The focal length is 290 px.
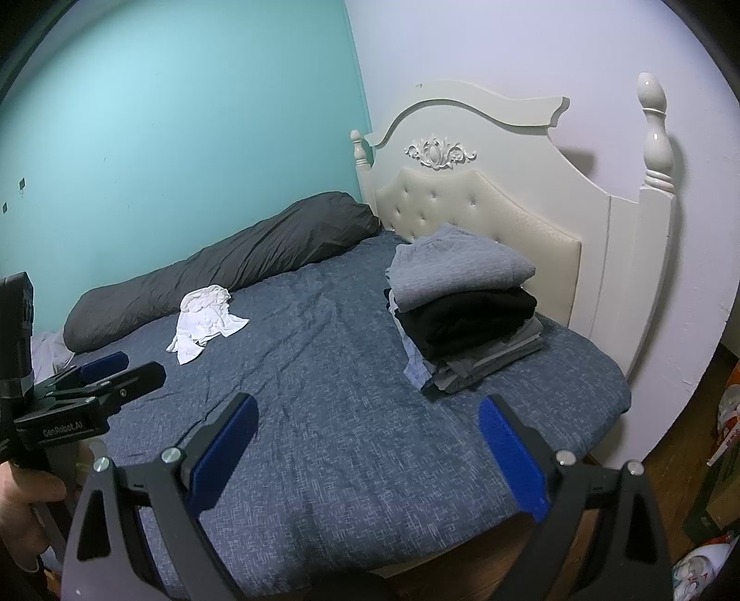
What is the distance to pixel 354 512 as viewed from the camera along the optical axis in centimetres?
35.2

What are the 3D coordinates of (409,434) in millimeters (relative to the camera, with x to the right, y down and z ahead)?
(70, 204, 461)

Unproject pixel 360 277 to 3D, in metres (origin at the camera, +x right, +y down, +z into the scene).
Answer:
(-0.033, -0.149, 1.062)

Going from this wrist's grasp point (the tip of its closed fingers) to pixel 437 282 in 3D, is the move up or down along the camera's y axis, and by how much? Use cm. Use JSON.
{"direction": "up", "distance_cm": 9.0}

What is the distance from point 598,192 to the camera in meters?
0.37

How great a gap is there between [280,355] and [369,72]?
1.41 metres

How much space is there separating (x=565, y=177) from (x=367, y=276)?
2.482ft

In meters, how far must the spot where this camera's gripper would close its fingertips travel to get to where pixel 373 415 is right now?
0.42

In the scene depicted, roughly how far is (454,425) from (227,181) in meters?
1.45

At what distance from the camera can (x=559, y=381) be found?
1.448ft

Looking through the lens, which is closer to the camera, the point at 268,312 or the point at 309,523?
the point at 309,523

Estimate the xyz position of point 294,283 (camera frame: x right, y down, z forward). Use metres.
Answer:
(-0.307, -0.139, 1.133)

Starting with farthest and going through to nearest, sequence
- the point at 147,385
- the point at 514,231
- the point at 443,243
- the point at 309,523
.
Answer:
the point at 514,231, the point at 443,243, the point at 309,523, the point at 147,385

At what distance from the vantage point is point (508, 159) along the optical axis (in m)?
0.55

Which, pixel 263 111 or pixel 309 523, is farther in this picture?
pixel 263 111

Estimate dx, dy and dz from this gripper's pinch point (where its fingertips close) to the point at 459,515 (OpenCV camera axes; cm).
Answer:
(12.5, 24.3, 18.5)

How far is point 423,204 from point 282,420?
84.9cm

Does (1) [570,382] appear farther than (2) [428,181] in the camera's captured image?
No

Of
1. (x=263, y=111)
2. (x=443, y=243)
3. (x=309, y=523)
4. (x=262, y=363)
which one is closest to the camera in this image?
(x=309, y=523)

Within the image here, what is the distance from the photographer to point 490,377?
0.51 metres

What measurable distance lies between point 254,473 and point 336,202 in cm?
115.8

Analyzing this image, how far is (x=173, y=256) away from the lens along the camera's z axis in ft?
4.09

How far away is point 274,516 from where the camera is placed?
36.1cm

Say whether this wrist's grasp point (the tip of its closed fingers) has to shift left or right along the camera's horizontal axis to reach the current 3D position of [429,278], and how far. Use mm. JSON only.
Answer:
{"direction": "right", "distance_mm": 93}

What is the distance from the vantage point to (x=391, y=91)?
98.4 centimetres

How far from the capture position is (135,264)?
1.16 metres

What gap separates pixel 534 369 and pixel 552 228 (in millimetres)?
313
